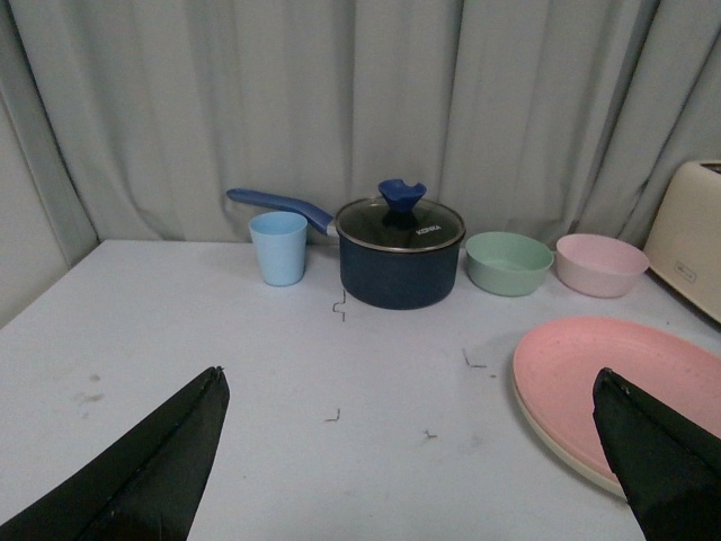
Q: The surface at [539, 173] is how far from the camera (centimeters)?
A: 63.8
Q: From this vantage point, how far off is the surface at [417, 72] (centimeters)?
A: 55.0
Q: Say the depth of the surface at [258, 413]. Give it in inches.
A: 16.9
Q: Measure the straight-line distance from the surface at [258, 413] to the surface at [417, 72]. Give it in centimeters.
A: 43.3
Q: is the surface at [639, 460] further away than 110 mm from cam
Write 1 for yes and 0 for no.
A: 0
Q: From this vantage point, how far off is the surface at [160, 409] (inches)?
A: 3.3
